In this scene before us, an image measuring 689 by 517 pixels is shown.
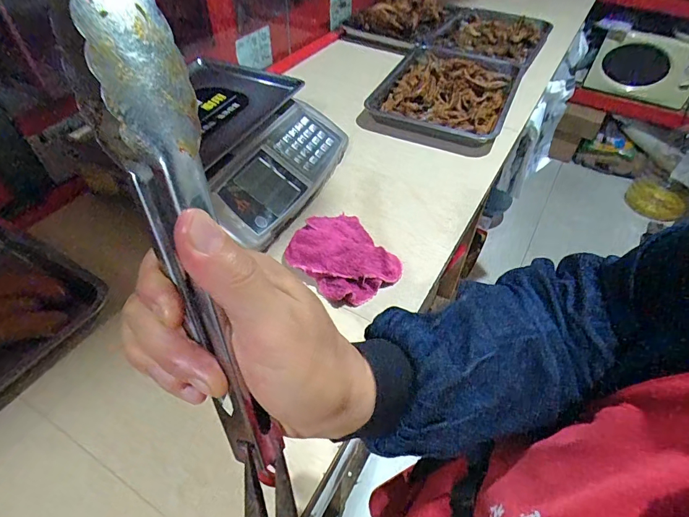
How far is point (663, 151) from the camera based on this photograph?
216.1 cm

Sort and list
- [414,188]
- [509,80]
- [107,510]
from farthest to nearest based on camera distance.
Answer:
[509,80]
[414,188]
[107,510]

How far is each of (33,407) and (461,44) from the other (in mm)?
1142

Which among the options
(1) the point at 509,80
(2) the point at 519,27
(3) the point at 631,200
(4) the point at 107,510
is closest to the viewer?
(4) the point at 107,510

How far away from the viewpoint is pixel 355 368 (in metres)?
0.20

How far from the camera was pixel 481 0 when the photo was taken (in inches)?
45.70

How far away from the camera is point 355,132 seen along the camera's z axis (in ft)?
2.69

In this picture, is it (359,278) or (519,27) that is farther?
(519,27)

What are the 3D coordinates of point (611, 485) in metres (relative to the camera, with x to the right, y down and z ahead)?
(0.135, 0.114, 0.204)

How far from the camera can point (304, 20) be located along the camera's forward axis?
1059mm

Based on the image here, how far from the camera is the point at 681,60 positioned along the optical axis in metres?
2.08

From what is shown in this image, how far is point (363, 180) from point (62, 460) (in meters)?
0.57

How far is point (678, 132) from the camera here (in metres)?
2.07

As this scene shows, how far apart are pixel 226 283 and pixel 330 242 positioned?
0.43m

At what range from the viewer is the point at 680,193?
89.56 inches

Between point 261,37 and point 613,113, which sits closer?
point 261,37

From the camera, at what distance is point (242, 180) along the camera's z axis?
612 millimetres

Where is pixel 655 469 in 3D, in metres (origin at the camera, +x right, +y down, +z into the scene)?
(0.145, 0.099, 0.189)

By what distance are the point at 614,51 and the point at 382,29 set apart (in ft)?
5.60

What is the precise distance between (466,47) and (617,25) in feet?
4.87

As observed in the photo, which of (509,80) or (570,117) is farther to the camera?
(570,117)

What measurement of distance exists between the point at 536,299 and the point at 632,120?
256.4 cm

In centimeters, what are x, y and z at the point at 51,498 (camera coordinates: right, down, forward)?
(-28.7, 23.5, 39.7)
